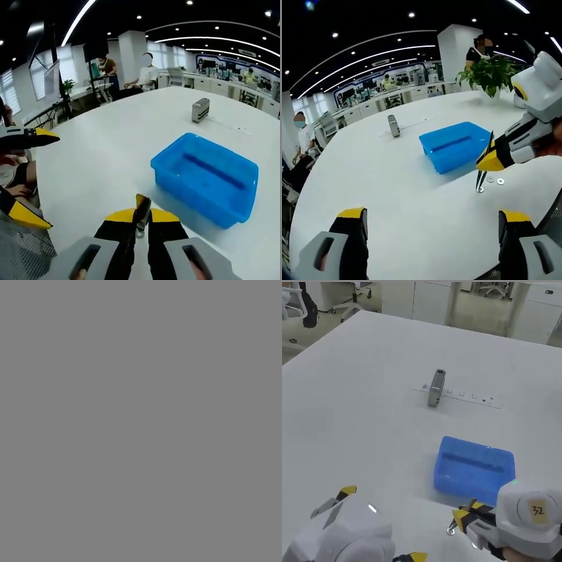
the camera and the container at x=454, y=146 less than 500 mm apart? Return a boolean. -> true
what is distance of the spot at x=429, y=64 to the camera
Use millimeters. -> ~4573 mm
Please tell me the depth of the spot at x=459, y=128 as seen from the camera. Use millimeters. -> ~362 mm
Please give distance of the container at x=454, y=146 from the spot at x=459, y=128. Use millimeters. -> ~61 mm
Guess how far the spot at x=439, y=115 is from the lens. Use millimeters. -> ~619 mm
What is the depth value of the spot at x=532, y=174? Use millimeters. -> ~188 mm
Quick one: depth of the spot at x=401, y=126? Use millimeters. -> ~591 mm
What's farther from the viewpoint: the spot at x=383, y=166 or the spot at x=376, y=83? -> the spot at x=376, y=83
